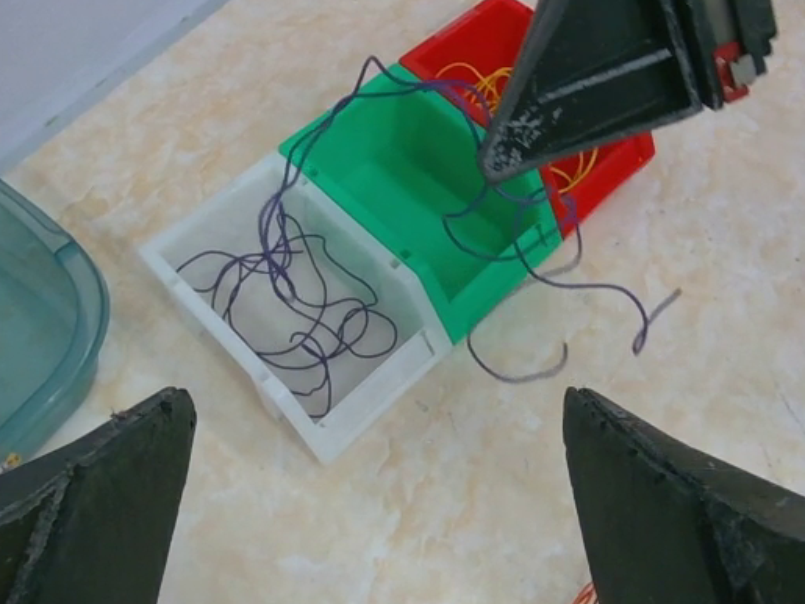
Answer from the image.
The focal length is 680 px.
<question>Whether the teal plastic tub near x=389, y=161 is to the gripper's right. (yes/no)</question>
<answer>yes</answer>
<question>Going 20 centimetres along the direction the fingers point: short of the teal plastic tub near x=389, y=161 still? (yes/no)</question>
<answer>yes</answer>
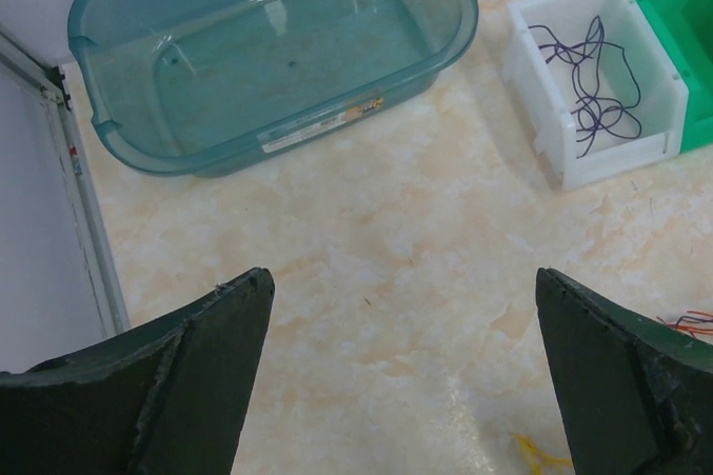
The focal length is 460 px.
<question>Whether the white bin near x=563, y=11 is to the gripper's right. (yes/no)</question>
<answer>yes</answer>
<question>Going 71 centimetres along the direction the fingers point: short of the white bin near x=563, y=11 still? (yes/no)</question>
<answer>no</answer>
